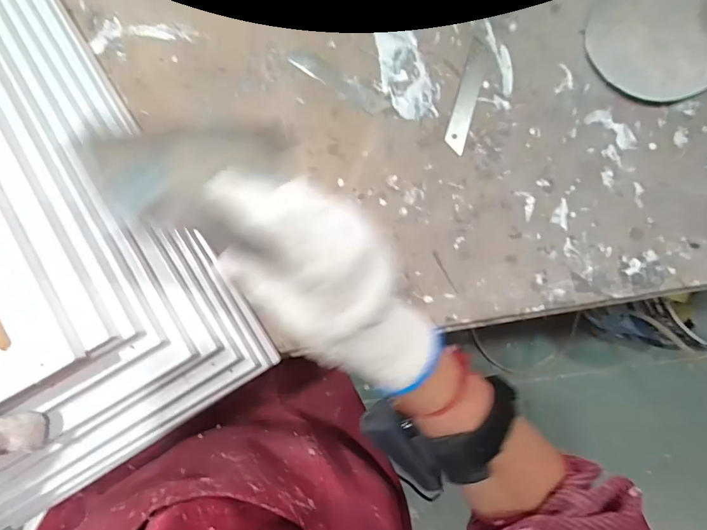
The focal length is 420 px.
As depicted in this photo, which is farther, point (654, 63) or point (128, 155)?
point (654, 63)

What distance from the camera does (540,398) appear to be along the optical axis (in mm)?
1143

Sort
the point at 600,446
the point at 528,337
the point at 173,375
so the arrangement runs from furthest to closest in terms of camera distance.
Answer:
the point at 600,446
the point at 528,337
the point at 173,375

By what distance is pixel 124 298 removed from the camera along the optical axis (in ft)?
0.859

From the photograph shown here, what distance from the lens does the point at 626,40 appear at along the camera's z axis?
388 mm

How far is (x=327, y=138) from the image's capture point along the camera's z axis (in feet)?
1.200

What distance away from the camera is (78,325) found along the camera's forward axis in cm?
24.0

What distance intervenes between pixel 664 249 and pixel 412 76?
26.1 centimetres

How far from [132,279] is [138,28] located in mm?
244

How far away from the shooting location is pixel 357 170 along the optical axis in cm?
36.7

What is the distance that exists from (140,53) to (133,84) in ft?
0.095

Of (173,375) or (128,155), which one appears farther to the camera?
(173,375)

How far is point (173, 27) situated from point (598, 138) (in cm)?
38.7

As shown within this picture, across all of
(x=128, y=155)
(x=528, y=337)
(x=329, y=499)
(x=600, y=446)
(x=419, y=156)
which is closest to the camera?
(x=128, y=155)

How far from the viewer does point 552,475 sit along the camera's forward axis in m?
0.267

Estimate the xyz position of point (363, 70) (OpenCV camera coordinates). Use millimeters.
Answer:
(8, -172, 372)

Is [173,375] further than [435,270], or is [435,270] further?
[435,270]

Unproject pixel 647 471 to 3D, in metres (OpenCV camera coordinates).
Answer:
(0.846, 0.601, 1.297)

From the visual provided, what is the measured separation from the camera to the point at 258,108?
0.364m

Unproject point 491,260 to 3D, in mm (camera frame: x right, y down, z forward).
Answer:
(116, -4, 370)

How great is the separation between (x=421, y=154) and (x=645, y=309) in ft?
2.451

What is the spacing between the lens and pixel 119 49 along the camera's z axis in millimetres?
359

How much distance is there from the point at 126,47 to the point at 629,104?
44.8 centimetres
